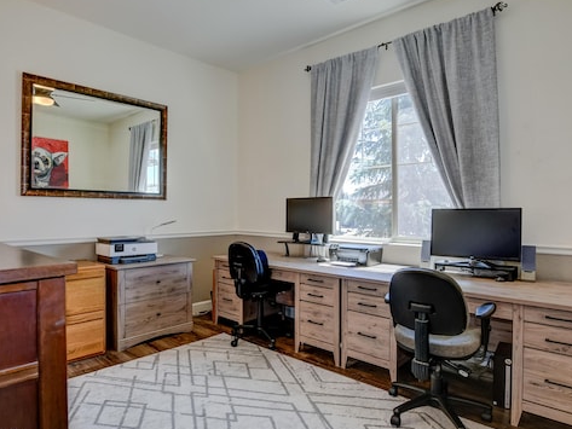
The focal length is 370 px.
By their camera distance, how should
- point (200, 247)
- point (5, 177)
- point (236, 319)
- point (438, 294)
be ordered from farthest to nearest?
point (200, 247)
point (236, 319)
point (5, 177)
point (438, 294)

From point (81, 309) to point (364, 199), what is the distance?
9.04 feet

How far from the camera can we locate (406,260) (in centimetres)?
334

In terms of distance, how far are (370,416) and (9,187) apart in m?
3.36

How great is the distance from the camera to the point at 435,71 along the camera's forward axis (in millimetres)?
3079

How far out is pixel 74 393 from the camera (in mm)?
2650

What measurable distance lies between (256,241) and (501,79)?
311 cm

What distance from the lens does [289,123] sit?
435cm

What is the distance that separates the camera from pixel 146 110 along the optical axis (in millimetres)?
4079

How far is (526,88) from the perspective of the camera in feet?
8.99

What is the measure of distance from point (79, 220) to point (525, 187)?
12.8 ft

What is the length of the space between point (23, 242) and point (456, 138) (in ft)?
12.3

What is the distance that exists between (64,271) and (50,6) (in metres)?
3.47

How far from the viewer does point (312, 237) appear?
3.95 m

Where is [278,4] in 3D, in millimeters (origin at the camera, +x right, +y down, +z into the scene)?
(-65, -1888, 3280)

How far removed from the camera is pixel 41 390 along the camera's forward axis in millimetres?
943

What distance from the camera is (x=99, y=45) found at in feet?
12.1

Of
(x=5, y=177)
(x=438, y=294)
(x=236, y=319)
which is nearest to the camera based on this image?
(x=438, y=294)

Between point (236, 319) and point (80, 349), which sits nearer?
point (80, 349)

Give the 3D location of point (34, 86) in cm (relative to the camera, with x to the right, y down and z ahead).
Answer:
(-223, -114, 328)

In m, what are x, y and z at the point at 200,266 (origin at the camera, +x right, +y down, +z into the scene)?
(-1.06, 0.64, 4.64)

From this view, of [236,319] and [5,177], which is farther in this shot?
[236,319]

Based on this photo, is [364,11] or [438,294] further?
[364,11]
